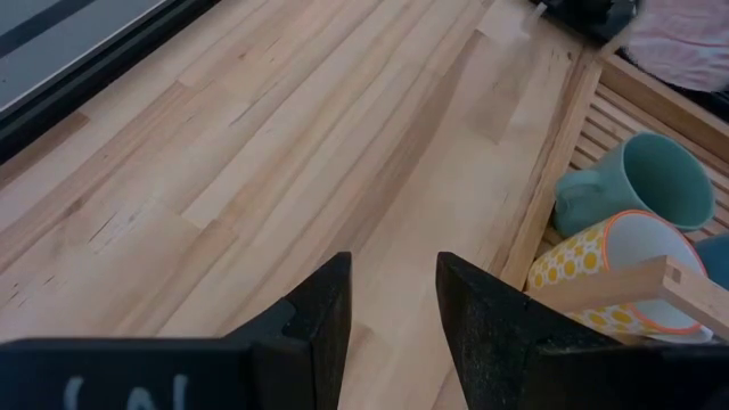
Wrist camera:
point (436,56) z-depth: 439 mm
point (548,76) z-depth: 472 mm
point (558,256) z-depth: 293 mm
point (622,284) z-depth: 196 mm
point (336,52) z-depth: 405 mm
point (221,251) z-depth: 297 mm
